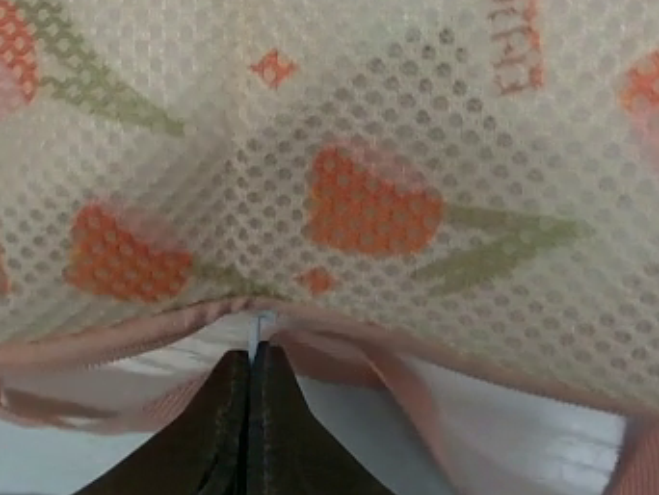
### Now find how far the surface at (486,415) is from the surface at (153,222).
~7.7 centimetres

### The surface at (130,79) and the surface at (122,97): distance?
~0.4 centimetres

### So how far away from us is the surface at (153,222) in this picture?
~14.3 centimetres

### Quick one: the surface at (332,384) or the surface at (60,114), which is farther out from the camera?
the surface at (332,384)

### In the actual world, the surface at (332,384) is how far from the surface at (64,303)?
~6.0 centimetres

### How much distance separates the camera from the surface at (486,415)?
~15.7 centimetres

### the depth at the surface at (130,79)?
~14.0 centimetres

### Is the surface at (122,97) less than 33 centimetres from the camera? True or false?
true

